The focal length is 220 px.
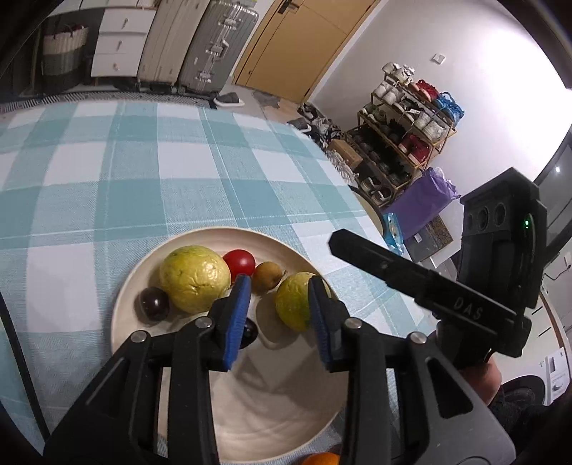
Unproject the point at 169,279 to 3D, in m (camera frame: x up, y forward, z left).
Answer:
(-0.036, 0.126, 0.071)

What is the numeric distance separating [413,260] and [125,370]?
5.800 ft

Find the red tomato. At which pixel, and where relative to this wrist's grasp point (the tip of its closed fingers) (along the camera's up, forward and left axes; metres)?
(240, 261), offset (0.004, 0.045, 0.032)

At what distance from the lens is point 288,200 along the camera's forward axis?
0.306 metres

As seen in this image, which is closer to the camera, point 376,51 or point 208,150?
point 208,150

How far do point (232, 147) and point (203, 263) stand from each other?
0.235 m

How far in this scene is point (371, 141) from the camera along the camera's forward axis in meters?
1.563

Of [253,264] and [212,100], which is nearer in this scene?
[253,264]

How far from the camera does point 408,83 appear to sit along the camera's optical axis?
117.6 centimetres

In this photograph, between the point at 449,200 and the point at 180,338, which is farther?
the point at 449,200

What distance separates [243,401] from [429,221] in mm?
1584

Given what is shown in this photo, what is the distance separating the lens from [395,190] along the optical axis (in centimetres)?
141.9

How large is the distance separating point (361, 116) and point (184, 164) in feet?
5.593

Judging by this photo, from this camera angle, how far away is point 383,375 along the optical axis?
0.049m

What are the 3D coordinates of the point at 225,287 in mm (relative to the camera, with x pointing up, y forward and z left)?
(-43, 141, 37)

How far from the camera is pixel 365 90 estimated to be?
1751 millimetres

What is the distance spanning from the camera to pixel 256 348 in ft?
0.526

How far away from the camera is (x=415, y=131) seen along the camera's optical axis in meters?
1.229
